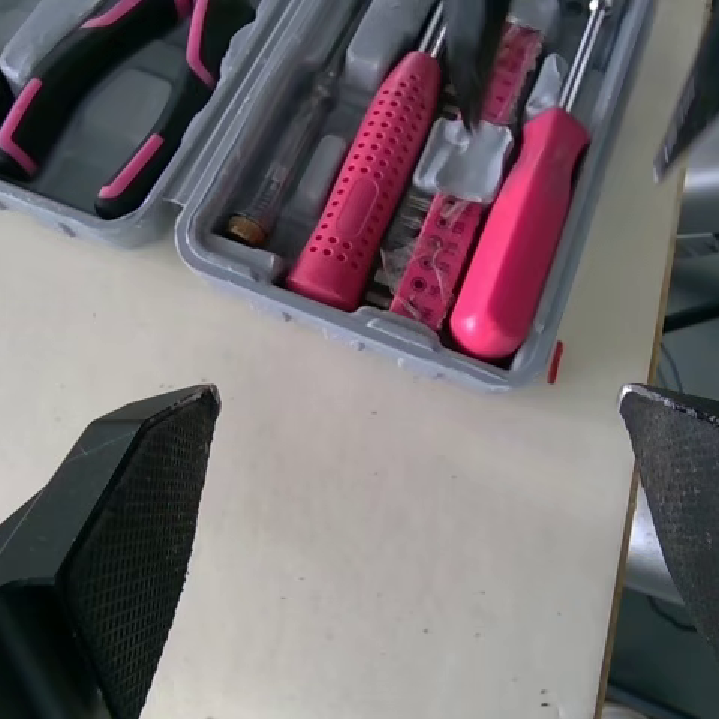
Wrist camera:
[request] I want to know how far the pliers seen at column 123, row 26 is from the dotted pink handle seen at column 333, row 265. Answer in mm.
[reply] 120 mm
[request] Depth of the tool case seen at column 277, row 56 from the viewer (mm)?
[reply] 200 mm
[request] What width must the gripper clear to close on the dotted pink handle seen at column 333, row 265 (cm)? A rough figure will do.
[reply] 2 cm
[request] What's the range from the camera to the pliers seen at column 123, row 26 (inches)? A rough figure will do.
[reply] 8 in
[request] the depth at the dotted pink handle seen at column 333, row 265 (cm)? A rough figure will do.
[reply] 18 cm
